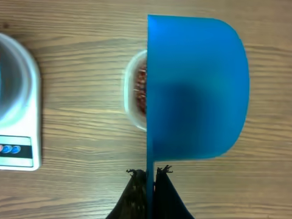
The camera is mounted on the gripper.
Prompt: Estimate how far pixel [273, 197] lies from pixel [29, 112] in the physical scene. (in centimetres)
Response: 44.8cm

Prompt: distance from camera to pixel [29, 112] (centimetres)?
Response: 32.0cm

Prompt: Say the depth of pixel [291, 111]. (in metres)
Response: 0.332m

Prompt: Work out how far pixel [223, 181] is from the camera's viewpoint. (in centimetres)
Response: 34.8cm

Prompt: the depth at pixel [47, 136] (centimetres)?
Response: 34.7cm

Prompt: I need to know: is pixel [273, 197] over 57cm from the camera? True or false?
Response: False

